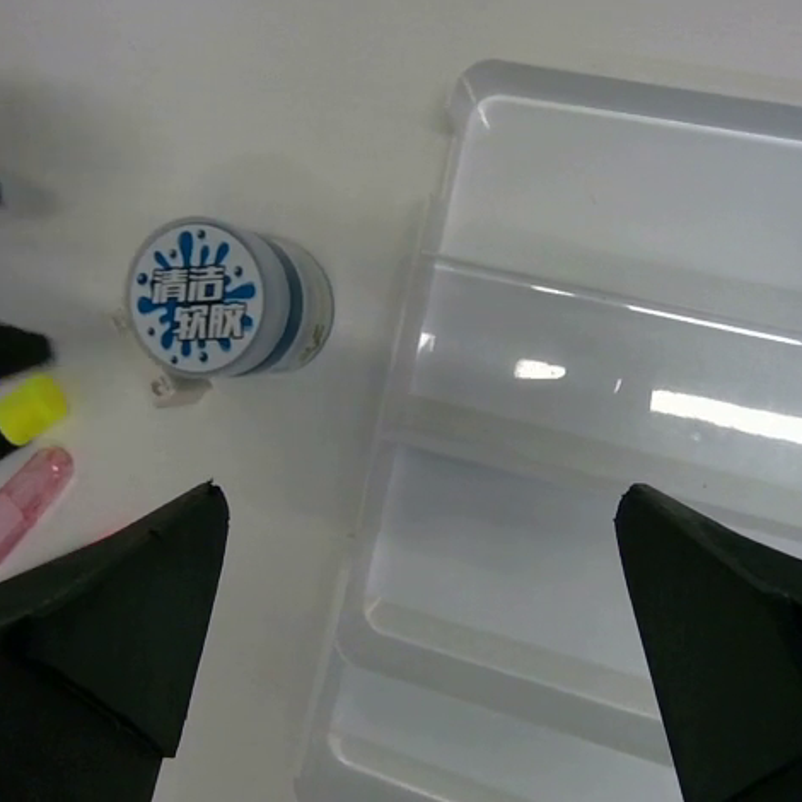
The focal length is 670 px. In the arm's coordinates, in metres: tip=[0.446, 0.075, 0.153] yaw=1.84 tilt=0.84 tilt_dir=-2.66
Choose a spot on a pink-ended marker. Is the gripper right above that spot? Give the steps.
Pink-ended marker: pixel (14, 511)
Spot straight below the gripper: (505, 432)
Offset right in the picture: about -0.264 m
Offset up in the picture: about -0.046 m
Picture right, in the arm's axes = (cos(yaw), sin(yaw)) = (cos(1.84), sin(1.84)) = (-0.266, 0.964)
Picture up, in the arm's axes = (-sin(yaw), cos(yaw)) = (-0.964, -0.266)
Move = offset right * picture right + offset up * picture up = -0.264 * (-0.266, 0.964) + (-0.046) * (-0.964, -0.266) = (0.115, -0.242) m
New position = tip + move = (0.446, 0.075) + (0.115, -0.242) = (0.561, -0.167) m
Distance to move = sqrt(0.115^2 + (-0.242)^2) = 0.268 m
Lined up (within 0.02 m)? 0.268 >= 0.02, so no
